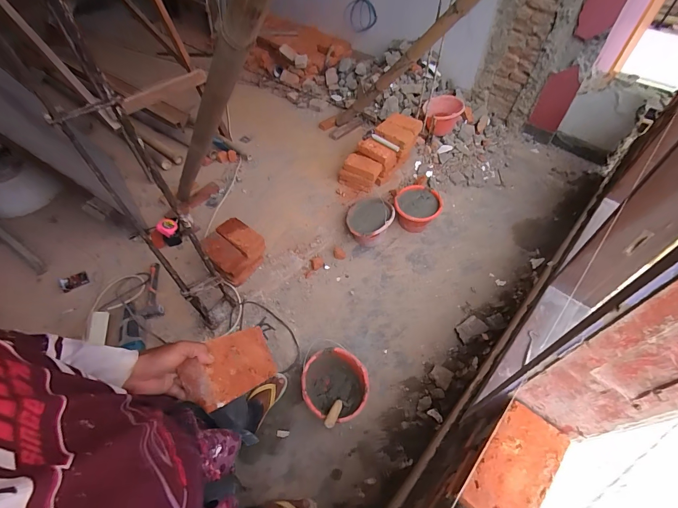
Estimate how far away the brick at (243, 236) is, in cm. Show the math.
Edges: (224, 221), (263, 255)
Physical size ~ 22.5 cm
Apparent size = sqrt((263 - 224)**2 + (255 - 221)**2) = 52 px
Focal length ~ 330 px
Distance = focal length * physical size / apparent size = 330 * 22.5 / 52 = 142.8 cm
